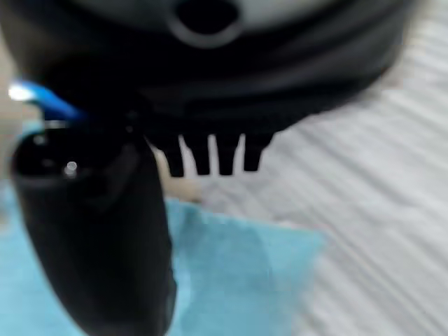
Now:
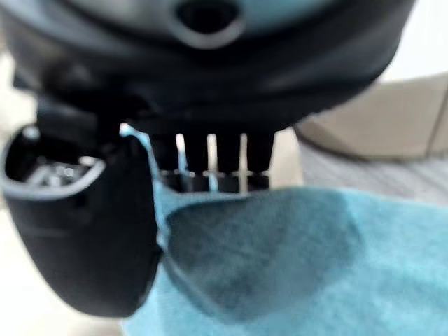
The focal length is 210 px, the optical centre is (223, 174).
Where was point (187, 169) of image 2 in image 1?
moved
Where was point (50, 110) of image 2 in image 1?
moved
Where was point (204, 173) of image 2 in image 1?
moved
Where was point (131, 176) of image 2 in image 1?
on the gripper
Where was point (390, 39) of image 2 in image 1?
on the gripper
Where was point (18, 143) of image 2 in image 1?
on the gripper
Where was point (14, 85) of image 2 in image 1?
moved
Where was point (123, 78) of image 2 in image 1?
on the gripper
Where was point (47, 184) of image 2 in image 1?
moved
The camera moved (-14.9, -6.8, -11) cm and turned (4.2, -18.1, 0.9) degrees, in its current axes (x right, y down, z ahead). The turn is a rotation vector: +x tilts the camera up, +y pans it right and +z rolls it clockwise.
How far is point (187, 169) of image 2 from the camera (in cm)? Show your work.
Match in image 1: it moved, so can't triangulate
Depth ≈ 11.9 cm
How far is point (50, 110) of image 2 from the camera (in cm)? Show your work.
Match in image 1: it moved, so can't triangulate
Depth ≈ 5.9 cm
